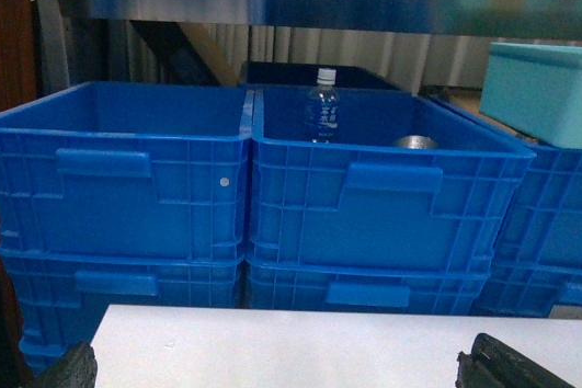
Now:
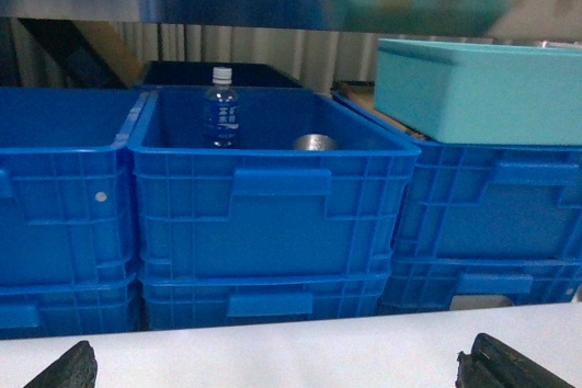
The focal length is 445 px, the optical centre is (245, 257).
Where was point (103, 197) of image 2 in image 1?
[226, 183]
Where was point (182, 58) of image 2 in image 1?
[270, 59]
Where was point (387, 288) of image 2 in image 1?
[484, 291]
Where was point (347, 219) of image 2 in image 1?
[453, 218]
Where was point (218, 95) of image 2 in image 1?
[321, 95]
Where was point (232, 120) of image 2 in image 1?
[333, 119]
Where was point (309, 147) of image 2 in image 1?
[411, 147]
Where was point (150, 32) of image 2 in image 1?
[241, 34]
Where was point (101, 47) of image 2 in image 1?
[201, 48]
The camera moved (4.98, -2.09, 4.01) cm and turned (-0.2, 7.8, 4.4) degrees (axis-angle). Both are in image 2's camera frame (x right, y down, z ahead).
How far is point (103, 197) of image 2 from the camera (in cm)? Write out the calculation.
Same point in image 1: (226, 183)
Lens distortion: small
With the camera's turn undone = (226, 183) rotated by (0.2, -7.8, -4.4) degrees = (159, 184)
Disparity in x = 159 − 103 = 56 px
Pixels from centre = 159 − 245 = -86 px
Depth = (focal length × move right − pixels from centre × move ahead) ÷ disparity = (445 × 4.98 − (-86) × 4.01) ÷ 56 = (2216.1 − (-344.86)) ÷ 56 = 2560.96 ÷ 56 = 45.7 cm
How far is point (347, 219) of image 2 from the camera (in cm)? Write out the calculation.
Same point in image 1: (453, 218)
Lens distortion: small
With the camera's turn undone = (453, 218) rotated by (0.2, -7.8, -4.4) degrees = (380, 206)
Disparity in x = 380 − 347 = 33 px
Pixels from centre = 380 − 245 = 135 px
Depth = (focal length × move right − pixels from centre × move ahead) ÷ disparity = (445 × 4.98 − 135 × 4.01) ÷ 33 = (2216.1 − 541.35) ÷ 33 = 1674.75 ÷ 33 = 50.8 cm
